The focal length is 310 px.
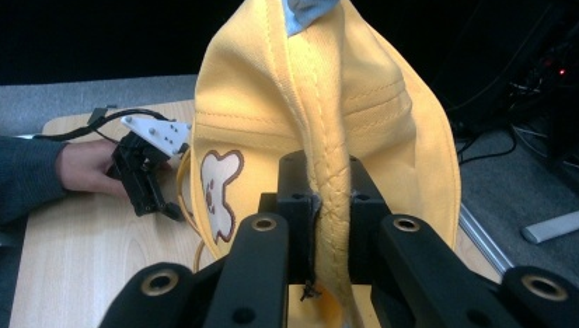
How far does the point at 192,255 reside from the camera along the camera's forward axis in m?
0.402

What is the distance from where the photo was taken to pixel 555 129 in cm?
147.7

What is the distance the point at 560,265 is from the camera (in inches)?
46.48

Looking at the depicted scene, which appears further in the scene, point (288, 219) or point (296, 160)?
point (296, 160)

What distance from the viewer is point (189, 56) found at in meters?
1.341

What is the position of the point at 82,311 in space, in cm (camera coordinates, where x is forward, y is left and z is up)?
(34.2, 23.6, -16.8)

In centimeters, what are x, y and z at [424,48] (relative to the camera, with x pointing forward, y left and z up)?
(141.8, -62.7, 53.9)

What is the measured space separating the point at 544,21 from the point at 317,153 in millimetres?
1383

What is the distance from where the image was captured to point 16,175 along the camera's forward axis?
1.152 feet

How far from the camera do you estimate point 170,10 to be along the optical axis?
3.792 ft

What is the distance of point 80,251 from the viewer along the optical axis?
38.6 cm

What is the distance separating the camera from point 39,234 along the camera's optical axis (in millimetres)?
392

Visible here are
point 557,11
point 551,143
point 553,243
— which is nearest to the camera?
point 557,11

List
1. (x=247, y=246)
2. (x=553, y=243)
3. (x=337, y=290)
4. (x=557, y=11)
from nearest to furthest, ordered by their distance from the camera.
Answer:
1. (x=247, y=246)
2. (x=337, y=290)
3. (x=557, y=11)
4. (x=553, y=243)

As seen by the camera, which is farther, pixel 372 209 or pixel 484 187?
pixel 484 187

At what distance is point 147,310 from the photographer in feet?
0.165

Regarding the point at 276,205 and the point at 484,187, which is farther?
the point at 484,187

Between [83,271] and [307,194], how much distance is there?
40.8cm

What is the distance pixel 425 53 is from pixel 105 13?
1.350 metres

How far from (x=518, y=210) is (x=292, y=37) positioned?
1621mm

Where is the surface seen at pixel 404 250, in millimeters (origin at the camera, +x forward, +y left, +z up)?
(63, -24, -18)

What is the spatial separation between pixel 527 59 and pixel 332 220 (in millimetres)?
1480

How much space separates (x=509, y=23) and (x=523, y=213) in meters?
0.794
